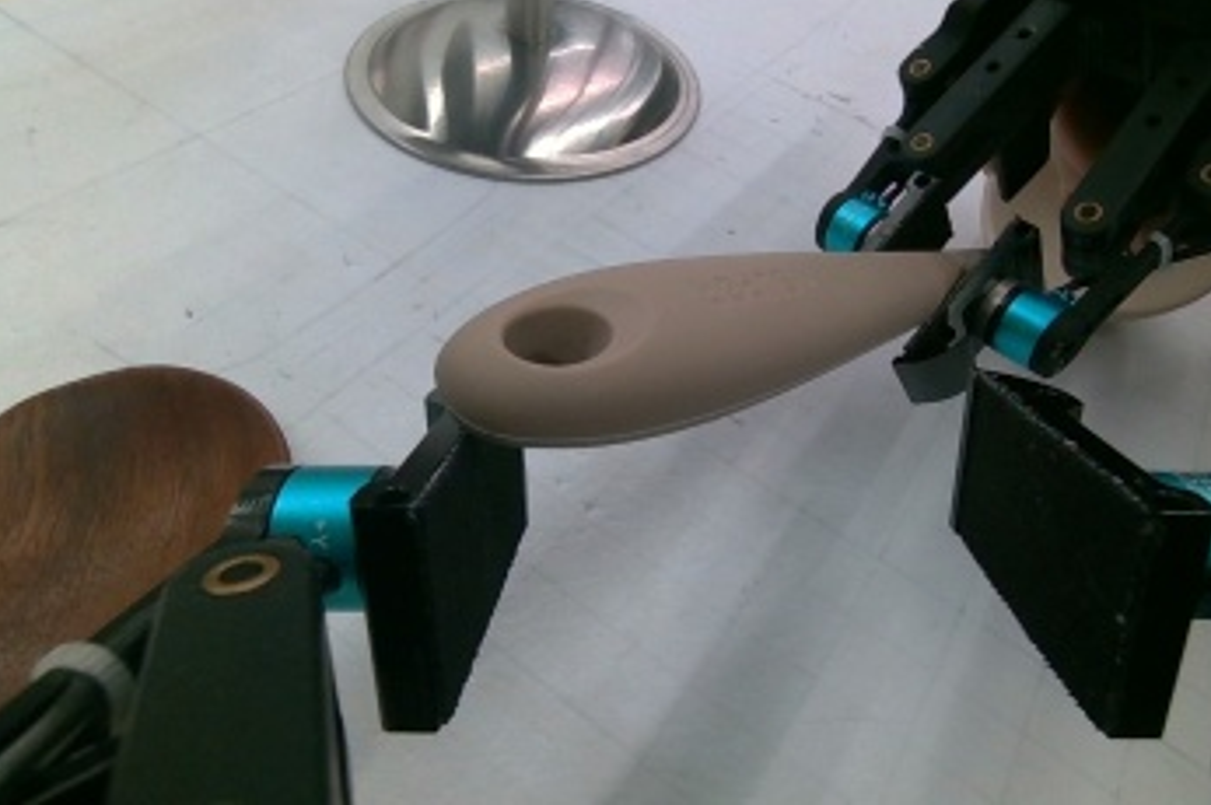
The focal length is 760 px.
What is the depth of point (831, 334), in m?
0.102
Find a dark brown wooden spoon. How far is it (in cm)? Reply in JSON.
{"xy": [85, 491], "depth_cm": 17.8}
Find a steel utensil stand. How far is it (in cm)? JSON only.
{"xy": [523, 78], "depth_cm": 31.2}
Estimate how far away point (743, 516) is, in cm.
20.9
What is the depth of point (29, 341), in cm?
21.1
